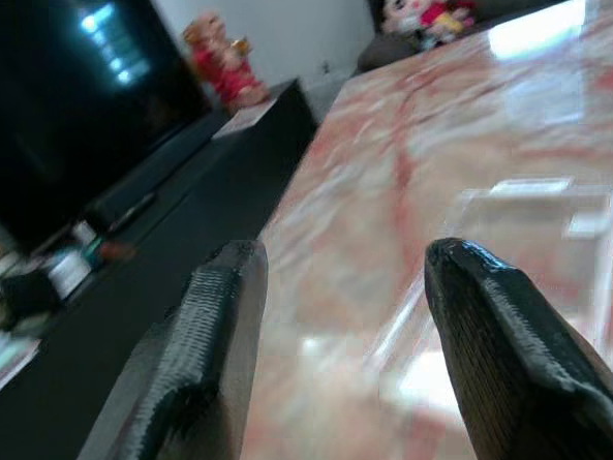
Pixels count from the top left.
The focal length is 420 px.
depth at pixel <379, 182> (cm) = 43.8
depth at pixel <282, 290> (cm) = 35.1
depth at pixel <512, 104> (cm) = 46.3
